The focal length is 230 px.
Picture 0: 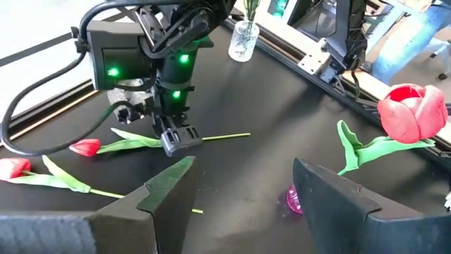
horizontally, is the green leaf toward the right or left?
left
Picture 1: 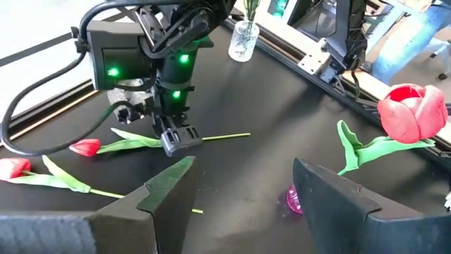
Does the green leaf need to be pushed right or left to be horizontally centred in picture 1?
right
